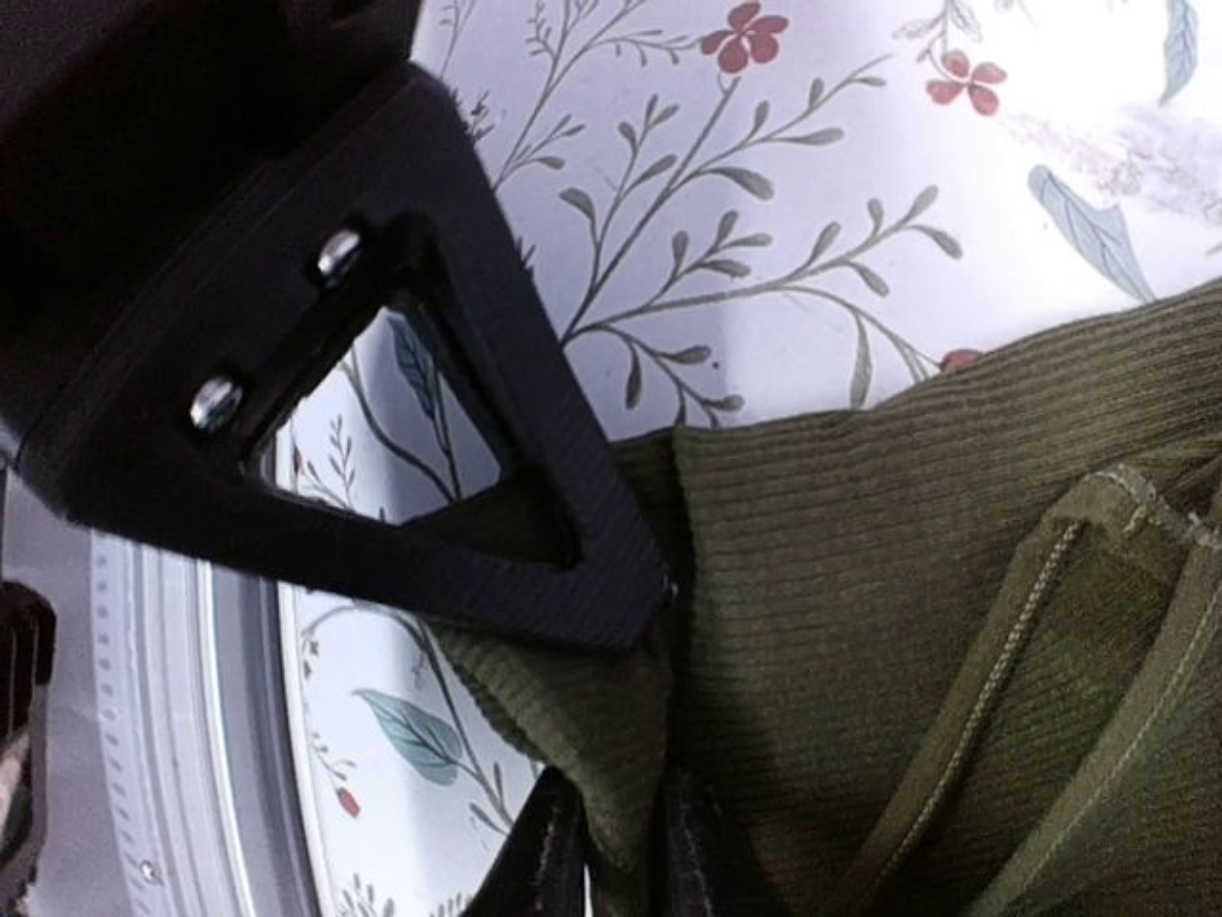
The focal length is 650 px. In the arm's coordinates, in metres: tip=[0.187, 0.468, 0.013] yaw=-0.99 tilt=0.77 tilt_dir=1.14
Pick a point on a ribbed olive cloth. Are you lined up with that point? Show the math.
Ribbed olive cloth: at (936, 663)
Going straight down, the gripper lands at: (622, 786)
Offset right in the picture ≈ 0.047 m
Offset up in the picture ≈ 0.019 m
Picture right, in the arm's axes = (cos(yaw), sin(yaw)) = (cos(-0.99), sin(-0.99)) = (0.549, -0.836)
Picture up, in the arm's axes = (-sin(yaw), cos(yaw)) = (0.836, 0.549)
Move = offset right · picture right + offset up · picture up = 0.047 · (0.549, -0.836) + 0.019 · (0.836, 0.549) = (0.042, -0.029) m
New position = tip + move = (0.187, 0.468) + (0.042, -0.029) = (0.229, 0.439) m
Length of the move = √(0.042² + (-0.029)²) = 0.051 m
Lined up (within 0.02 m)? 0.051 ≥ 0.02, so no
